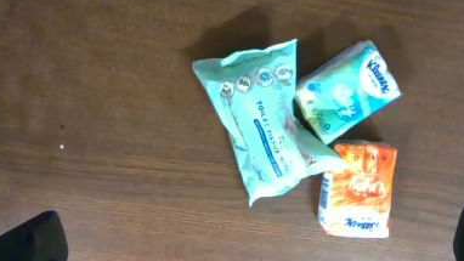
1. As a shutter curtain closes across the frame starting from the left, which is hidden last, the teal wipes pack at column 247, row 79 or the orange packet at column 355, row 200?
the orange packet
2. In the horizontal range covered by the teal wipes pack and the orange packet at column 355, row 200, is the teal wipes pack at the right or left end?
left
